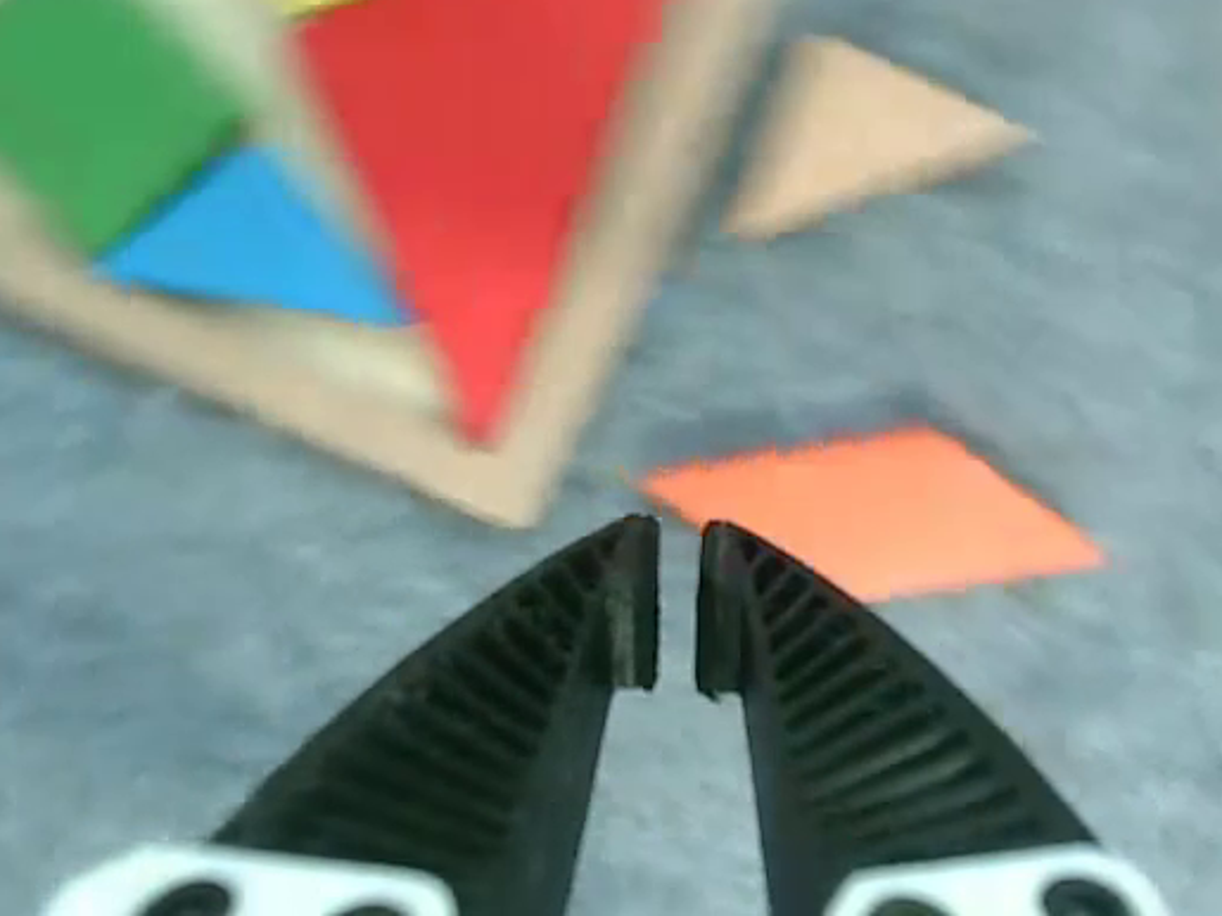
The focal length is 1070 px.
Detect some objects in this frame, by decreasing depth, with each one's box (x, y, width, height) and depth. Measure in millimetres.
- blue triangle block: [97, 147, 316, 178], 160 mm
- yellow triangle block: [726, 38, 304, 199], 159 mm

